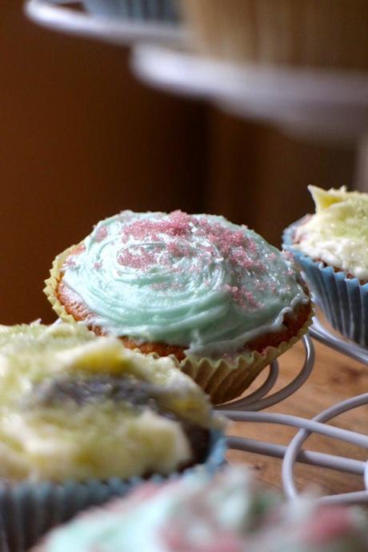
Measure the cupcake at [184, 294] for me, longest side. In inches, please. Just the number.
2.7

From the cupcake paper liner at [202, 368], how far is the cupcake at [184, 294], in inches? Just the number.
0.8

